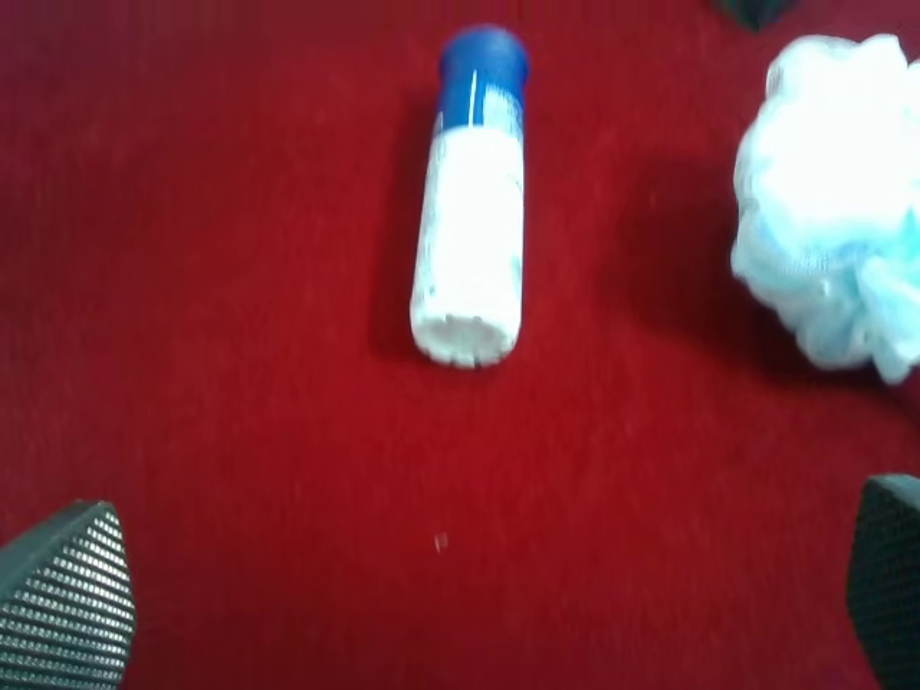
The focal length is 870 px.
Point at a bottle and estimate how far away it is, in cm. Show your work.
Pixel: (469, 209)
Edge pixels: (423, 196), (523, 198)
Apparent size = √((523 − 423)² + (198 − 196)²) = 100 px
Actual size ≈ 4.8 cm
Depth = focal length × actual size / apparent size = 870 × 4.8 / 100 = 41.8 cm
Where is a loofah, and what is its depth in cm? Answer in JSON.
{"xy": [840, 201], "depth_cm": 35.2}
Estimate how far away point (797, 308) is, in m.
0.39
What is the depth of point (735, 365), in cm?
41.8
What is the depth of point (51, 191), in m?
0.45
